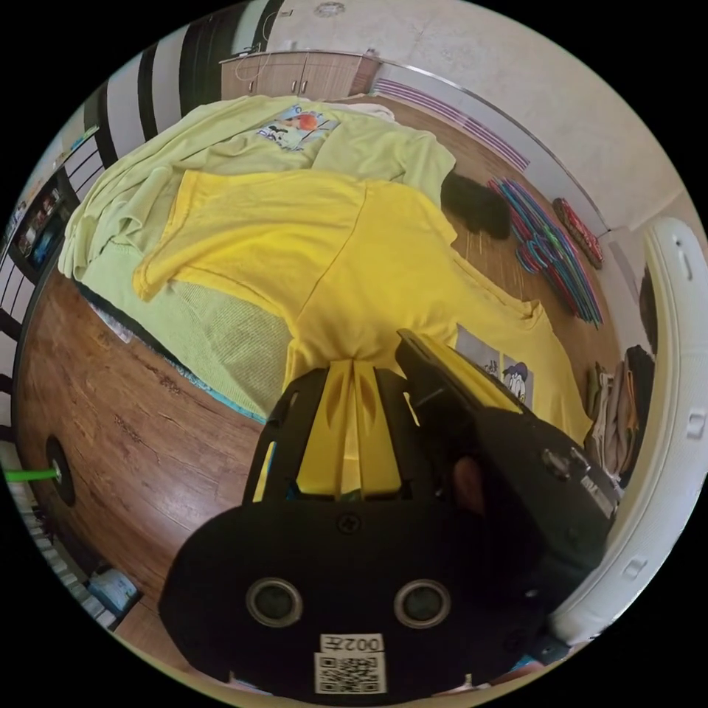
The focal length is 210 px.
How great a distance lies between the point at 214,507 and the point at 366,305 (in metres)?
1.036

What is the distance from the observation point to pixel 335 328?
16.6cm

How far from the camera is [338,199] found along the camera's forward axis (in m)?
0.186

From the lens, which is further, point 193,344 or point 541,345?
point 541,345

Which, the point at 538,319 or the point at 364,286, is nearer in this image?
the point at 364,286

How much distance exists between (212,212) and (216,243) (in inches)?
3.00

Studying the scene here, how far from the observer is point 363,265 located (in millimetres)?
184

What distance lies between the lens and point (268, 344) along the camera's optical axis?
0.149 m

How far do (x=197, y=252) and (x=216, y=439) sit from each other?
83.5 cm

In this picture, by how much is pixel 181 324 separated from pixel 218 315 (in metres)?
0.072

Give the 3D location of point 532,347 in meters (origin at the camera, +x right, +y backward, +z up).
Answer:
(0.339, -0.317, 0.024)

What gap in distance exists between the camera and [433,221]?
0.855 ft

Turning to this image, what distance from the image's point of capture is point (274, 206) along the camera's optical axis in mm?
168

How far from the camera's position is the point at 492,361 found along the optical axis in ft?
0.868

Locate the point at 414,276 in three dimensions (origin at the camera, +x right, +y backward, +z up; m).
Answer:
(0.065, -0.218, 0.094)

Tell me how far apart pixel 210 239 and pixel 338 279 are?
4.72 inches

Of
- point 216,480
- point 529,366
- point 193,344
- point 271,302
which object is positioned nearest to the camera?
point 271,302

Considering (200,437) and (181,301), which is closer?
(181,301)

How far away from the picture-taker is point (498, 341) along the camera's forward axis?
285 millimetres

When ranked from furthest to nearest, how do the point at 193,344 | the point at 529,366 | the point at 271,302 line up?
1. the point at 529,366
2. the point at 193,344
3. the point at 271,302

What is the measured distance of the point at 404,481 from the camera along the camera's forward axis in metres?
0.062

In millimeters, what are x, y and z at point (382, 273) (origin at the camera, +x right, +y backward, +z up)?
(25, -195, 86)

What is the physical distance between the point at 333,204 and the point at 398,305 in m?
0.129
